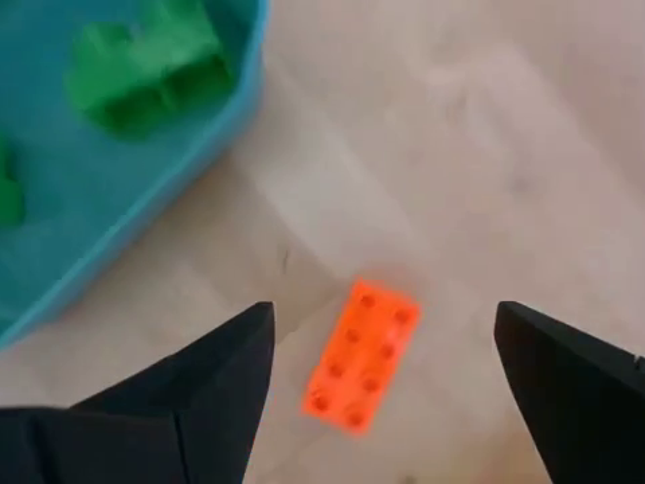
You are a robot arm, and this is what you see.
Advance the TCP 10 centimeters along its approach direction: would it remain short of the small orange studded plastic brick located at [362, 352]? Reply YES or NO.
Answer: NO
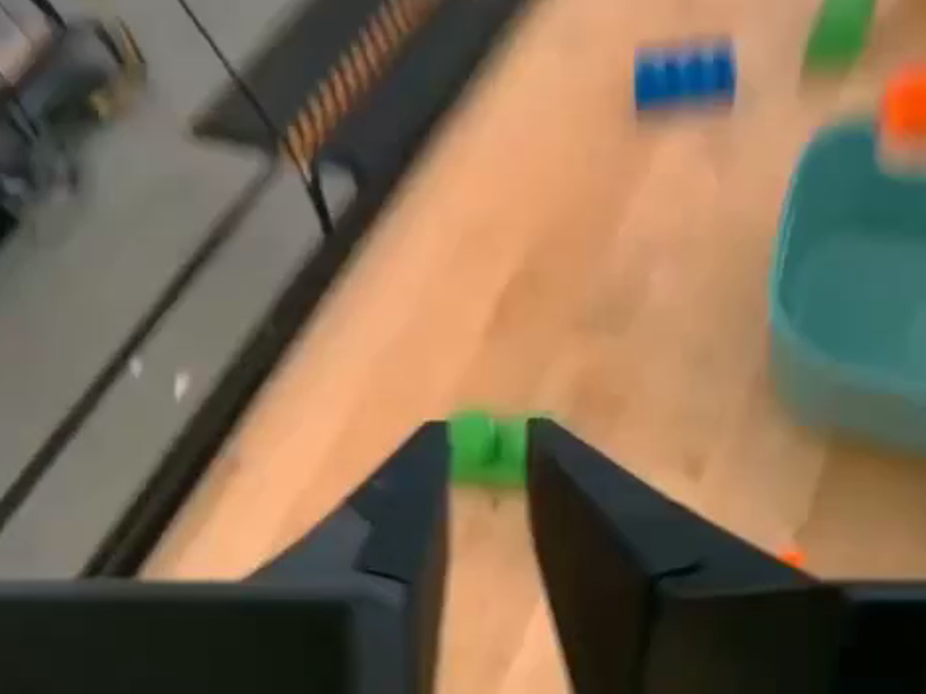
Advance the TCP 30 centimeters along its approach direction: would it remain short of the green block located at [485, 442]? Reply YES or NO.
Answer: NO
